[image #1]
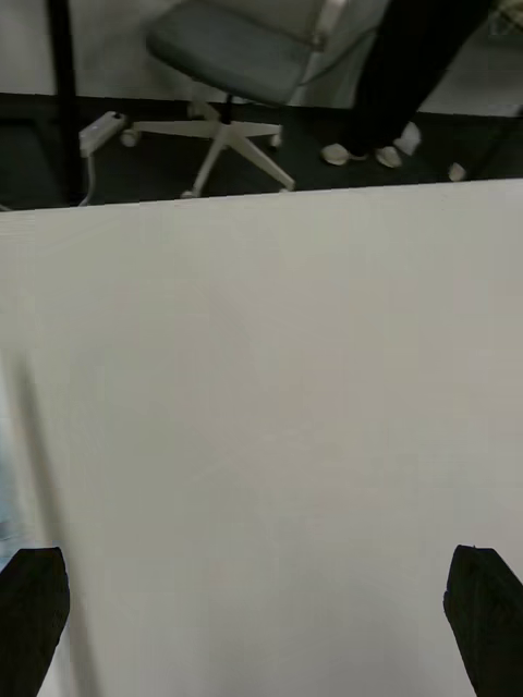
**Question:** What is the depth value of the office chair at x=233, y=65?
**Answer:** 127.9 centimeters.

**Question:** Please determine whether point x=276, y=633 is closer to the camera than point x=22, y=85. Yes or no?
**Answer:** Yes.

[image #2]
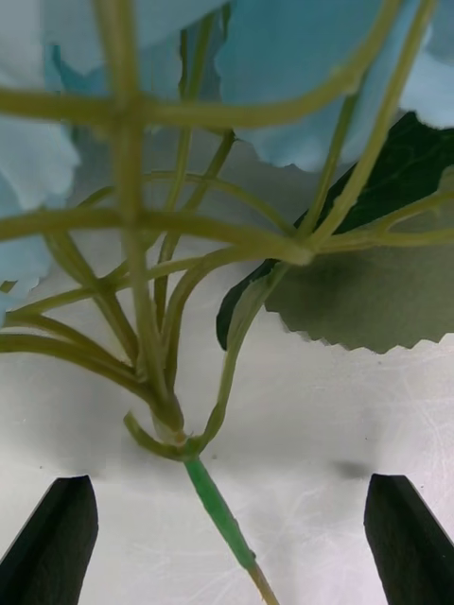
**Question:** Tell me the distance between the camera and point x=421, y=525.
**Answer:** 8.2 centimeters.

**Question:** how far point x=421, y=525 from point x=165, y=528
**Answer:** 7.7 centimeters.

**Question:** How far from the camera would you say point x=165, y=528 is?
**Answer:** 12.0 centimeters.

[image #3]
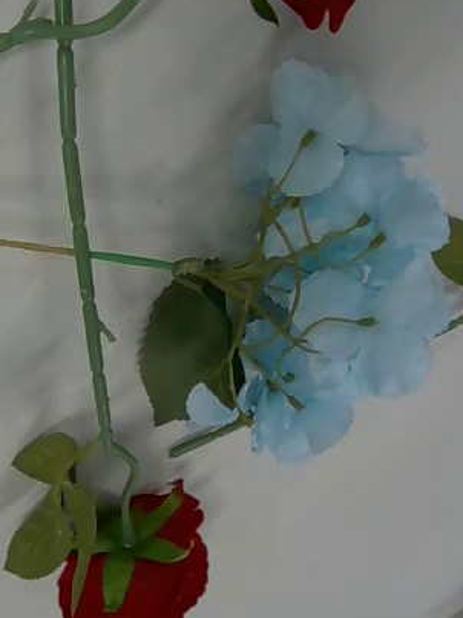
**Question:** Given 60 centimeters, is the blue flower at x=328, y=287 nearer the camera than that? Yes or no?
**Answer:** Yes.

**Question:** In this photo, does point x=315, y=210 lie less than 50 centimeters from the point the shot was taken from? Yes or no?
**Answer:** Yes.

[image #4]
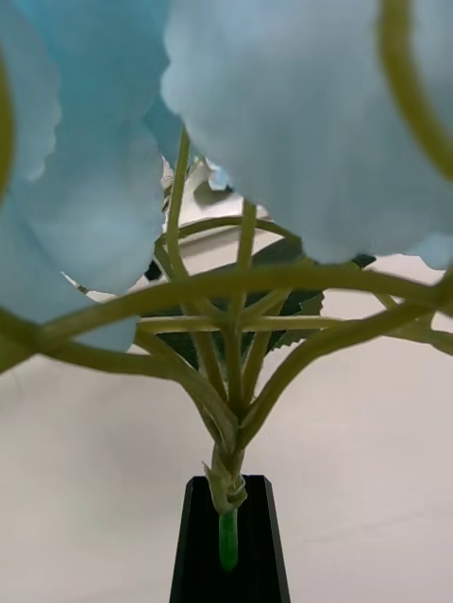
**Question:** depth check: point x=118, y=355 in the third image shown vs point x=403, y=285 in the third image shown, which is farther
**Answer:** Point x=118, y=355 in the third image shown.

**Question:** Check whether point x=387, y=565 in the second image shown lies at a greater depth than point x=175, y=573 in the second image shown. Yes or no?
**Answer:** No.

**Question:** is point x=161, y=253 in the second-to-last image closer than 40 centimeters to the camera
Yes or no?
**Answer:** Yes.

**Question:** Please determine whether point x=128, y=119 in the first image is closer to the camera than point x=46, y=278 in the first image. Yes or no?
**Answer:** No.

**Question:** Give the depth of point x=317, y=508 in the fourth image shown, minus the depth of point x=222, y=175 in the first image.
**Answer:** -142.6 centimeters.

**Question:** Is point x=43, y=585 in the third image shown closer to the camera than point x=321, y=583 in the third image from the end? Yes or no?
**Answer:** No.

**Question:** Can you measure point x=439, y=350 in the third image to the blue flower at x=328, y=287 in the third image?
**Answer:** 17.7 centimeters.

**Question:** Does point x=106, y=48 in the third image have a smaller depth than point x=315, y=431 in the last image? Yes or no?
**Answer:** Yes.

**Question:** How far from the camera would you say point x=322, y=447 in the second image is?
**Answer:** 10.8 centimeters.

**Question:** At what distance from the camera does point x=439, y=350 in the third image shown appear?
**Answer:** 40.0 centimeters.

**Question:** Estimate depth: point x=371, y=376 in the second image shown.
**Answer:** 10.1 centimeters.

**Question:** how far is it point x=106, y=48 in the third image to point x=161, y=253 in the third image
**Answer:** 9.3 centimeters.

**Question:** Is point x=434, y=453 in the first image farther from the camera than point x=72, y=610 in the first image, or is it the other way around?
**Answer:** Point x=434, y=453 in the first image.

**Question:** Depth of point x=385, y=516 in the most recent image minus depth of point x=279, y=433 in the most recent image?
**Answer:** -7.3 centimeters.

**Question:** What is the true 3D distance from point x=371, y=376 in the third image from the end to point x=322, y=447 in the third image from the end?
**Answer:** 2.6 centimeters.

